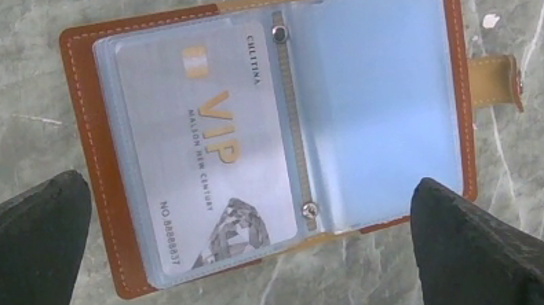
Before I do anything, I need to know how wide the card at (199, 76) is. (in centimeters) 5.5
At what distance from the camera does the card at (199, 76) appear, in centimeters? 21.4
